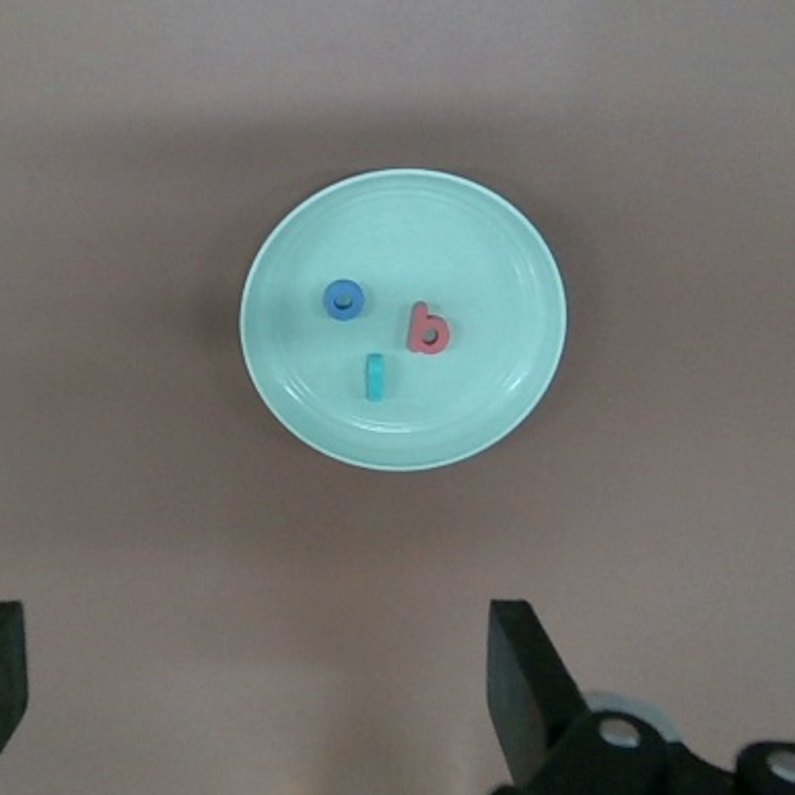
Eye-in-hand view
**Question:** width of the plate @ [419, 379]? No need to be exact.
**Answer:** 20 cm

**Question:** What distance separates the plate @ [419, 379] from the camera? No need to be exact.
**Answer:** 52 cm

